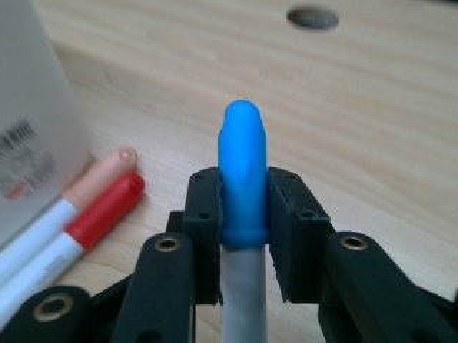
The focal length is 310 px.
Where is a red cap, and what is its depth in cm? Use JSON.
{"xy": [92, 225], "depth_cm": 15.2}
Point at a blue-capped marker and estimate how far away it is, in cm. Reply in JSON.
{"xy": [241, 139], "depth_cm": 10.4}
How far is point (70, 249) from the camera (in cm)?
14.6
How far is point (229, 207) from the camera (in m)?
0.095
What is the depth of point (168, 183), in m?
0.184
